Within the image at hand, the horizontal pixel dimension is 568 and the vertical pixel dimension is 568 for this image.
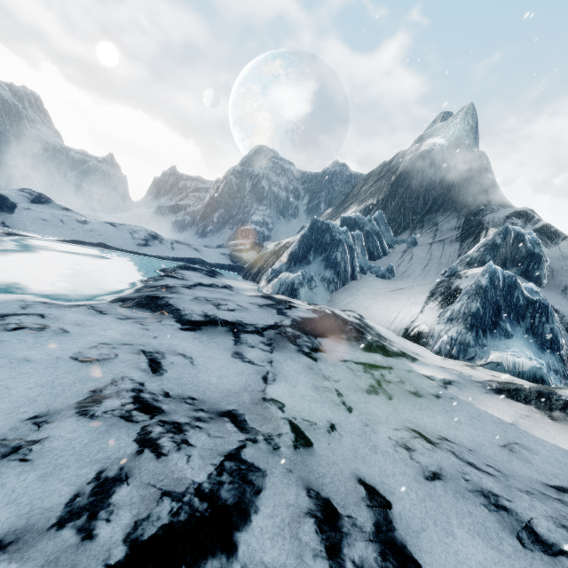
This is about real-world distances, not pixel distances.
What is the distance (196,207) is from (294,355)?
67.5 m

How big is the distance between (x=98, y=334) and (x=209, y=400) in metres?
4.13

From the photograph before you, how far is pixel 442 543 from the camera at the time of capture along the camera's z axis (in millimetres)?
3857

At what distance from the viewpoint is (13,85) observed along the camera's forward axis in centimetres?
7619

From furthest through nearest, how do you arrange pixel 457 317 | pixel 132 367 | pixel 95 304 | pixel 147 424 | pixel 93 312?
pixel 457 317 → pixel 95 304 → pixel 93 312 → pixel 132 367 → pixel 147 424

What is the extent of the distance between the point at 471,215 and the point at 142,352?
38.6 m

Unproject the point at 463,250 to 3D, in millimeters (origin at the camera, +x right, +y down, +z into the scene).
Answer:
(18599, -3444, 29391)

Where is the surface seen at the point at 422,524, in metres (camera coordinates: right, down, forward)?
(2.00, 3.45, 4.09)

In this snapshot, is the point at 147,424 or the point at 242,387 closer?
the point at 147,424

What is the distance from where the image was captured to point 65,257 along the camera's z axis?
20.3 m

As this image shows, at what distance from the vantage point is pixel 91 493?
9.55 ft

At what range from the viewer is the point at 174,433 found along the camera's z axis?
13.1 feet

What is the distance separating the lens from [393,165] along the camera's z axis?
44281 millimetres

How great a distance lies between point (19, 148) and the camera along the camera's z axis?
216 feet

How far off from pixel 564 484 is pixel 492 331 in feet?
39.4

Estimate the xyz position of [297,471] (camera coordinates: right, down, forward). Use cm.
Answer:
(20, 274, 414)

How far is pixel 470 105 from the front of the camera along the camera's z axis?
1845 inches

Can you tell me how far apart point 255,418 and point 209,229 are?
61.9 m

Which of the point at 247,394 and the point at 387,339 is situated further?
the point at 387,339

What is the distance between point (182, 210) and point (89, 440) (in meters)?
77.6

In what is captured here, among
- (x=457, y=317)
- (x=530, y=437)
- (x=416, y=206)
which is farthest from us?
(x=416, y=206)

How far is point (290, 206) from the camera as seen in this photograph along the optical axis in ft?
230

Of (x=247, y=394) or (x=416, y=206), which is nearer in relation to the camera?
(x=247, y=394)
